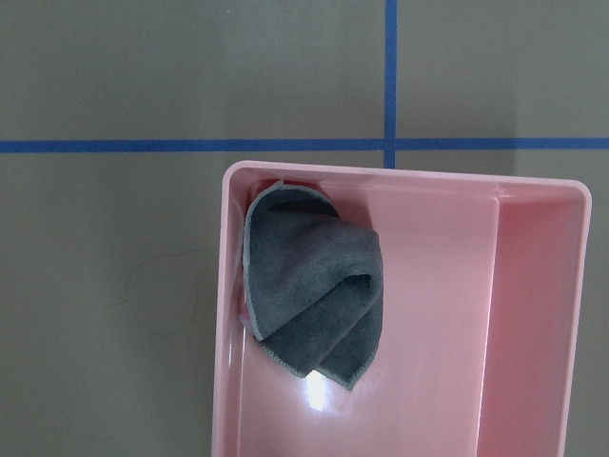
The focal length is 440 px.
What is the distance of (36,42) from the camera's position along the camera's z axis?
0.359 m

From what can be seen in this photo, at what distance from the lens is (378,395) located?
401mm

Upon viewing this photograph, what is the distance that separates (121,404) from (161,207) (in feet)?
0.588

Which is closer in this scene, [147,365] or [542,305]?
[542,305]

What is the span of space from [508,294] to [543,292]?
44 mm

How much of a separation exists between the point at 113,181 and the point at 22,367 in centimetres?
18.2

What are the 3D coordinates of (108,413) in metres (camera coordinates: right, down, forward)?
(-0.175, 0.166, 0.390)

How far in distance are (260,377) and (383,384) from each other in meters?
0.111

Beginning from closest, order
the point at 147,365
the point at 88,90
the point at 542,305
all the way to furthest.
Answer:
1. the point at 542,305
2. the point at 88,90
3. the point at 147,365

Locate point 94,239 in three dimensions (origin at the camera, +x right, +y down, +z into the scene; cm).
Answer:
(-18.0, 1.1, 37.6)

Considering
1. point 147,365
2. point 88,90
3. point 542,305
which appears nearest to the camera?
point 542,305

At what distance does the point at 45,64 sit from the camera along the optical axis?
360 millimetres

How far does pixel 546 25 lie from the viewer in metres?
0.382

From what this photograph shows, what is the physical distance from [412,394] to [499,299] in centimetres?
11.6

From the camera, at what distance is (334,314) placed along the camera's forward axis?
1.150ft

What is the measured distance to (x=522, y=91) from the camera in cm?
38.7

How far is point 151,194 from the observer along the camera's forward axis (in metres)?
0.375

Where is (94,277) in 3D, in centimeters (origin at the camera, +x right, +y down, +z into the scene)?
(-18.2, 4.3, 37.9)

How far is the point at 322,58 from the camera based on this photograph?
37.4 cm

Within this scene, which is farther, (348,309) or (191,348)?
(191,348)

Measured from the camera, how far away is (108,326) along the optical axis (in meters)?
0.383

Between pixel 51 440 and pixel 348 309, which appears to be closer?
pixel 348 309

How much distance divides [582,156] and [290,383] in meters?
0.333
